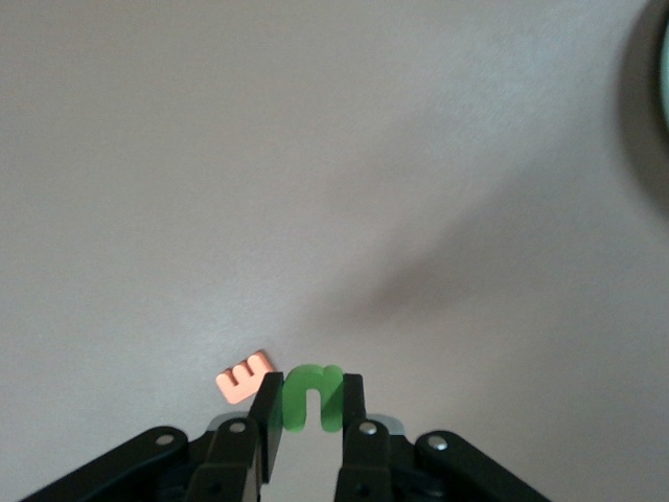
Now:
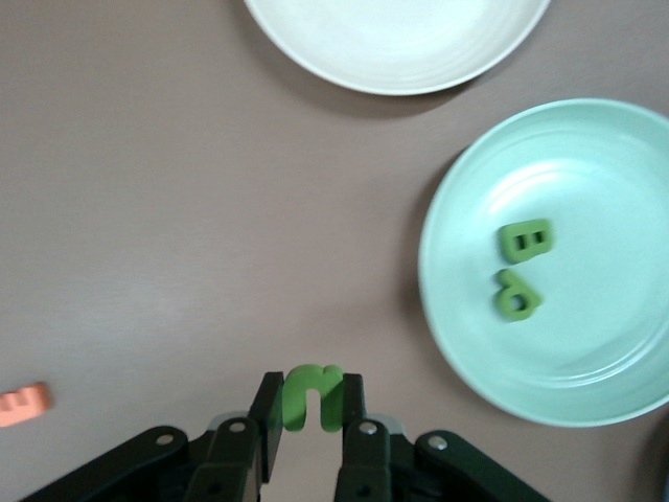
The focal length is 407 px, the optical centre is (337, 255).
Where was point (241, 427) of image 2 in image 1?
on the gripper
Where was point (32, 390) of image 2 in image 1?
[255, 359]
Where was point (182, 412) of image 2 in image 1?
[418, 348]
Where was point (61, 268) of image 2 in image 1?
[255, 223]
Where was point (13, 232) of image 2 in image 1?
[199, 198]
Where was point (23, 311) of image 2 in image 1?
[227, 278]
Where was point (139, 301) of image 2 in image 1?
[345, 238]
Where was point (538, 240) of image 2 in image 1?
out of view
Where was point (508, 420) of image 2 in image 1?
out of view
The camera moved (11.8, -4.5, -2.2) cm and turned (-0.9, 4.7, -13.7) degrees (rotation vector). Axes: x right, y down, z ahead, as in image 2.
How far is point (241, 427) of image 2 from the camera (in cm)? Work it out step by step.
Match in image 1: it moves with the camera, so can't triangulate
Depth by eye ≈ 11.7 cm
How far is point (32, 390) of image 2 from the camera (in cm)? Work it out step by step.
Match in image 1: (255, 359)
Lens distortion: small
With the camera's turn undone = (255, 359) rotated by (0.9, -4.7, 13.7) degrees = (198, 328)
Shift in x = 198 - 32 = 166 px
Pixels from centre = 198 - 337 = -139 px
Depth = (focal length * move right - pixels from centre * move ahead) / shift = (407 * 11.8 - (-139) * (-2.2)) / 166 = (4802.6 - 305.8) / 166 = 4496.8 / 166 = 27.1 cm
